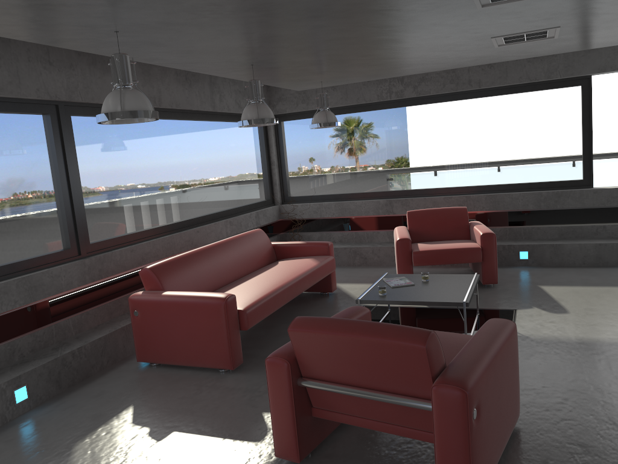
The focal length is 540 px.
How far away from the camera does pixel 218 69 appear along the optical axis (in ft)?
16.7

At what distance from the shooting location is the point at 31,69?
15.2 feet

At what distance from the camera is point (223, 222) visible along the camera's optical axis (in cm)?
740

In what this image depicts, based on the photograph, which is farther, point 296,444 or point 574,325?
point 574,325

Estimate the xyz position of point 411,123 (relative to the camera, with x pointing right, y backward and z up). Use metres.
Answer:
(1.55, -8.13, 1.65)

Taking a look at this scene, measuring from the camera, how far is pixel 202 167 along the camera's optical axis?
723 centimetres

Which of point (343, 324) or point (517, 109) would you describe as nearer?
point (343, 324)

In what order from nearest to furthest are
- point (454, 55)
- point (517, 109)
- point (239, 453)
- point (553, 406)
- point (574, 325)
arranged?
1. point (239, 453)
2. point (553, 406)
3. point (574, 325)
4. point (454, 55)
5. point (517, 109)

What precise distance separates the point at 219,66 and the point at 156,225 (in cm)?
222

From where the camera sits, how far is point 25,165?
472cm

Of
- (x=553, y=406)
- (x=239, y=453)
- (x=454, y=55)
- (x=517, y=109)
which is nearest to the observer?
(x=239, y=453)

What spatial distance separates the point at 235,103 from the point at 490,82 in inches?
142

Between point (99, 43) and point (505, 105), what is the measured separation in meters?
5.78

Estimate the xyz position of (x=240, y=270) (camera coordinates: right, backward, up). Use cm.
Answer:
(-77, -603, -43)

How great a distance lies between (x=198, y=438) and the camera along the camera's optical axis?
3.49 meters

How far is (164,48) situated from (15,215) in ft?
6.58

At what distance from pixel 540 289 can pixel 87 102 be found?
5265mm

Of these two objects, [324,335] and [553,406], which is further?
[553,406]

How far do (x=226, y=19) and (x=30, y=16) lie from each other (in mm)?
1099

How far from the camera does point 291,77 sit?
6.04 m

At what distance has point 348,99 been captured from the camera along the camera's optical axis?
325 inches

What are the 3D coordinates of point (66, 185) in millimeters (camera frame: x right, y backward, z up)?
(-2293, -5053, 436)

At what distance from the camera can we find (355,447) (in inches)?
127
